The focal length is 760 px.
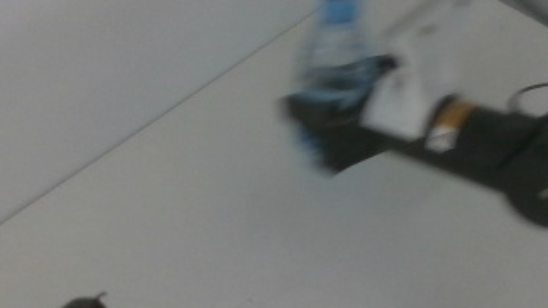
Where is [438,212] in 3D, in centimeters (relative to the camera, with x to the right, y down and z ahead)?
(14.9, 5.3, 68.5)

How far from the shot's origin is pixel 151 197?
0.736m

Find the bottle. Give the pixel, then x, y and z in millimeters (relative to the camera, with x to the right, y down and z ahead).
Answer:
[330,41], at (40, -80, 541)

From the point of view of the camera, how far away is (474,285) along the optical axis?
0.633 m

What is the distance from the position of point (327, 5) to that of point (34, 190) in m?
0.339

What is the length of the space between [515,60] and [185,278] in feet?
1.339

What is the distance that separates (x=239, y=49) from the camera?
2.643ft

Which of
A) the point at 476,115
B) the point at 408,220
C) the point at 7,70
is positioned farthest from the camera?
the point at 408,220

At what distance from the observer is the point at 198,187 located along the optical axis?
0.739 meters

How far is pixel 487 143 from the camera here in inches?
19.73

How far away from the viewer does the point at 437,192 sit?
2.293 feet

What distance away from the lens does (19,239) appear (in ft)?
2.328

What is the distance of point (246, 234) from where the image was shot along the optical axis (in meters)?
0.701

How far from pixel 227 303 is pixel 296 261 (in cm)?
7.0

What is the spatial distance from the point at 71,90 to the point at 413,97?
309mm

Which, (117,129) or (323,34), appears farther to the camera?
(117,129)

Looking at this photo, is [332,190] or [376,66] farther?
[332,190]

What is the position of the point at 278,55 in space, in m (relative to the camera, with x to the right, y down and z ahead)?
(0.005, -0.108, 0.837)
